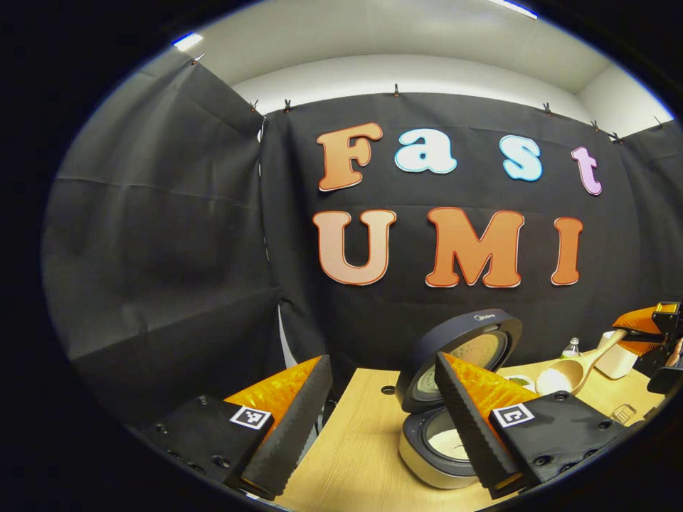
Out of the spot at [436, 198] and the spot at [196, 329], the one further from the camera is the spot at [436, 198].
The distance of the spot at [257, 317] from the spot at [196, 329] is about 31.1 cm.
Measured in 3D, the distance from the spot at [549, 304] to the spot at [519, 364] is 32.4 cm.
